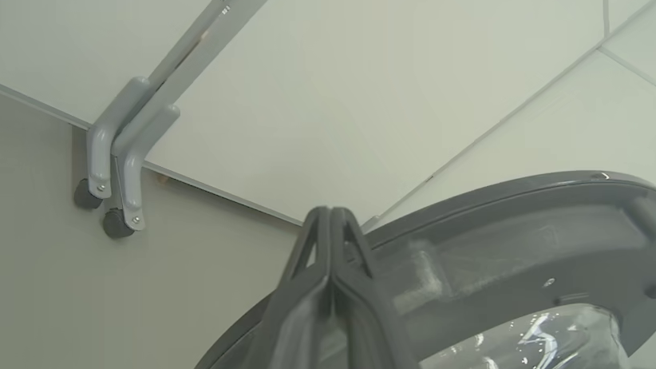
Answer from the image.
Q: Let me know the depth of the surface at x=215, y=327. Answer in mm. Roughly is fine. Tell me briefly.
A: The surface at x=215, y=327 sits about 813 millimetres away.
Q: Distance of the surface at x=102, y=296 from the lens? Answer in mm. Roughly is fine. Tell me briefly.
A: Maybe 669 millimetres.
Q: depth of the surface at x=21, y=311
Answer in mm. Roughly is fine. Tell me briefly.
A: 553 millimetres.
